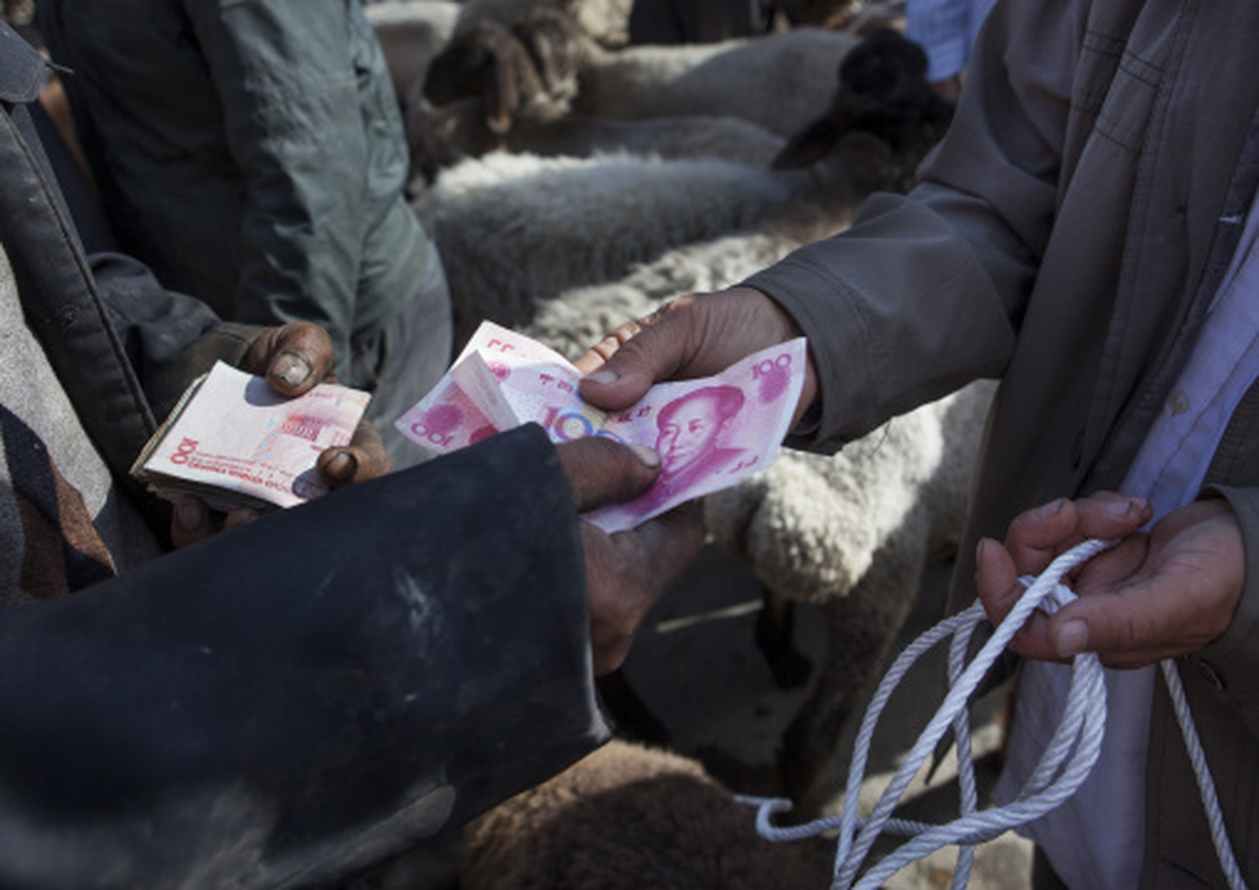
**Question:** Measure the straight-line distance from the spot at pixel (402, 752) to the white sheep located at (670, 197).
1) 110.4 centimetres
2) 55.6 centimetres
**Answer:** 1)

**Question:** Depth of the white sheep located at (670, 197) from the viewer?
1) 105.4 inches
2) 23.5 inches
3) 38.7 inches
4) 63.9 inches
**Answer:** 4)

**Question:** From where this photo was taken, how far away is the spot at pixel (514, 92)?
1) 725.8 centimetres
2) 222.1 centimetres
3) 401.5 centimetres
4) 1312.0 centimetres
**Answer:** 2)

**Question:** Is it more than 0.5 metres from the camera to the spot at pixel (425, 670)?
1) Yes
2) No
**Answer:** 1)

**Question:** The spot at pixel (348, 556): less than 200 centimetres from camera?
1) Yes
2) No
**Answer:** 1)

